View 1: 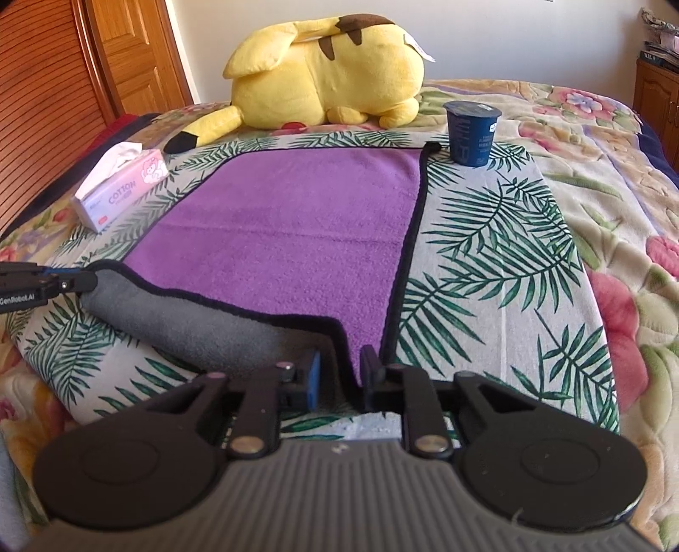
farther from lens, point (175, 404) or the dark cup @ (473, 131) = the dark cup @ (473, 131)
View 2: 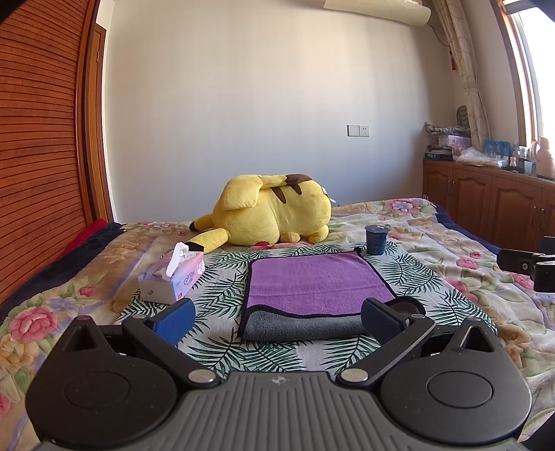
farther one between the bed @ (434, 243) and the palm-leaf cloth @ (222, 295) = the bed
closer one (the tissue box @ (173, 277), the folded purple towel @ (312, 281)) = the tissue box
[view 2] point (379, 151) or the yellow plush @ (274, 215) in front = the yellow plush @ (274, 215)
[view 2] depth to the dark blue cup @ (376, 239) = 63.9 cm
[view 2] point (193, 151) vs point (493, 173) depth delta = 61.0 cm
